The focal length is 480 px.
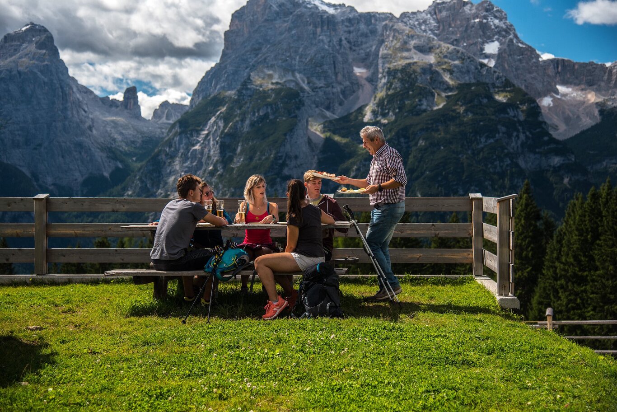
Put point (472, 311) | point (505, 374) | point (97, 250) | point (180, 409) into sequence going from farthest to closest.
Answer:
1. point (97, 250)
2. point (472, 311)
3. point (505, 374)
4. point (180, 409)

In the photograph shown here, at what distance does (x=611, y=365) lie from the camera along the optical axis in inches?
223

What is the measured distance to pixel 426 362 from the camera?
5406mm

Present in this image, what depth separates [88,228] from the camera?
10664 millimetres

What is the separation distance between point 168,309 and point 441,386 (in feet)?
16.3

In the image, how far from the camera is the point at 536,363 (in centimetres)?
548

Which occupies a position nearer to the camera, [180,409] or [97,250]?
[180,409]

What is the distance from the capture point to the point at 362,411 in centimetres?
425

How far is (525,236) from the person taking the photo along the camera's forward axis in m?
49.7

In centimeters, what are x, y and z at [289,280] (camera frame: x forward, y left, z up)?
(827, 33, -128)

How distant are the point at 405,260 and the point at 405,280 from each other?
46cm

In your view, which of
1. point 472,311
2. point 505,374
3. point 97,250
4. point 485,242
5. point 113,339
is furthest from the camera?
point 485,242

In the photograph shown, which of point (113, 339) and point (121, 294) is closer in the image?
point (113, 339)

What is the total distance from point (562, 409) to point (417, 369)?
1.41 m

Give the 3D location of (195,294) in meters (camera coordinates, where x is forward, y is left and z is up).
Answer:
(8.67, 2.04, -1.60)

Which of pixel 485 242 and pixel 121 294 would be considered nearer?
pixel 121 294

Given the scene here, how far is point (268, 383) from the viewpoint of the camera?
482 cm

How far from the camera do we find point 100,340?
6285 mm

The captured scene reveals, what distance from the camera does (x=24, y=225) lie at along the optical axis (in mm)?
10562

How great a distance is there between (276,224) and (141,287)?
3.67m

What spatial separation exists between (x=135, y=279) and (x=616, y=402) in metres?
6.87

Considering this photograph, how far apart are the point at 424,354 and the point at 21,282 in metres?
9.17

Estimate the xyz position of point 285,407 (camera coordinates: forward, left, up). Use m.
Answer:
(4.35, 0.21, -1.83)
